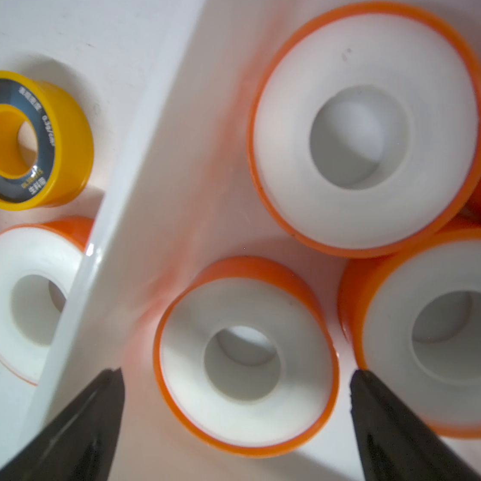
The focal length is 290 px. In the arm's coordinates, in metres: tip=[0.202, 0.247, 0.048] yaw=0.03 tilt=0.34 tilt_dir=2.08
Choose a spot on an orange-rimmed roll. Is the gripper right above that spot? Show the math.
Orange-rimmed roll: at (246, 367)
Where the gripper would land: (246, 324)
Error right in the image ~ 0.000 m
Error up in the image ~ -0.017 m
Image right, in the arm's axes = (cos(yaw), sin(yaw)) = (cos(0.03), sin(0.03)) = (1.000, 0.030)
Image up, in the arm's axes = (-sin(yaw), cos(yaw)) = (-0.030, 1.000)
Move = error right * image right + error up * image up = 0.000 * (1.000, 0.030) + (-0.017) * (-0.030, 1.000) = (0.001, -0.017) m
Goal = tip + move = (0.202, 0.247) + (0.001, -0.017) = (0.203, 0.230) m
Distance to move = sqrt(0.001**2 + (-0.017)**2) = 0.017 m
Lined up (within 0.02 m)? 0.017 < 0.02, so yes
